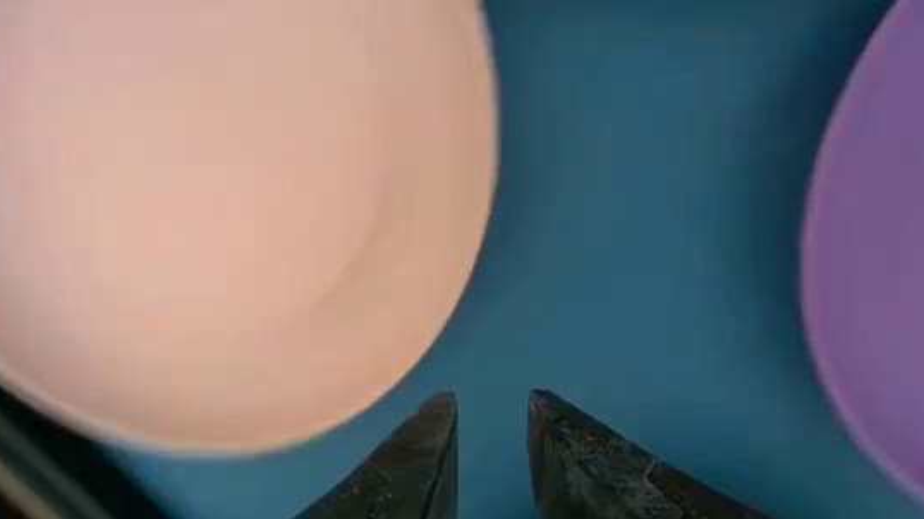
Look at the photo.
How distant is the plate at pixel 899,255 from the gripper fingertips? (in m)
0.140 m
